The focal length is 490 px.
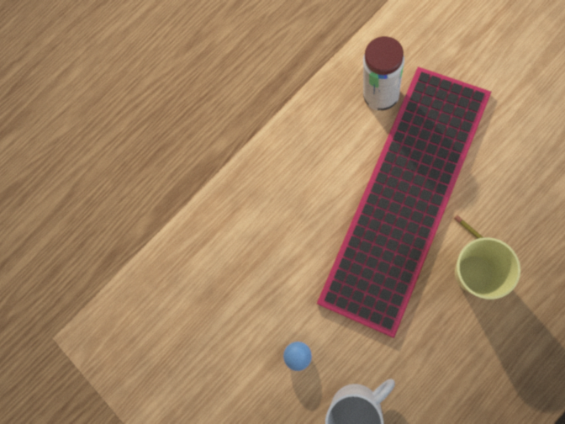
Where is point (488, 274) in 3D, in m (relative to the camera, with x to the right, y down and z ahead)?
(0.318, 0.097, 0.730)

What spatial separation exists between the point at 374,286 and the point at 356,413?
0.190m

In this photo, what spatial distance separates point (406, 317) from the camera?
742 millimetres

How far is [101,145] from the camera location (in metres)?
1.749

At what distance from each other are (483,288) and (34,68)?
5.863ft

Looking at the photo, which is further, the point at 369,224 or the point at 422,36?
the point at 422,36

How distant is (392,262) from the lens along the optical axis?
2.458ft

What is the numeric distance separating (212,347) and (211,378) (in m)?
0.048

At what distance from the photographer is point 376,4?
1.693 metres

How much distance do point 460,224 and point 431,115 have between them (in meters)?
0.185

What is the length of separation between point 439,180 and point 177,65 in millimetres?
1275

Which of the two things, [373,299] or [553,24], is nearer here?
[373,299]

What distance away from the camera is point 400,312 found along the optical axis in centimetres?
73.1

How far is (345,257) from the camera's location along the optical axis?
763mm

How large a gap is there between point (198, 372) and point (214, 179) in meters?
0.316

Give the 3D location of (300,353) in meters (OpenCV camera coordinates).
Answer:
(0.027, 0.210, 0.717)

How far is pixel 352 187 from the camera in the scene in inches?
31.48

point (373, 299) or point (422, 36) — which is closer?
point (373, 299)

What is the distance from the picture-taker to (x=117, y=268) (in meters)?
1.642

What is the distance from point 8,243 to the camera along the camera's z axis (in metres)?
1.726

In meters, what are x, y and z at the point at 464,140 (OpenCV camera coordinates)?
(0.295, -0.115, 0.767)
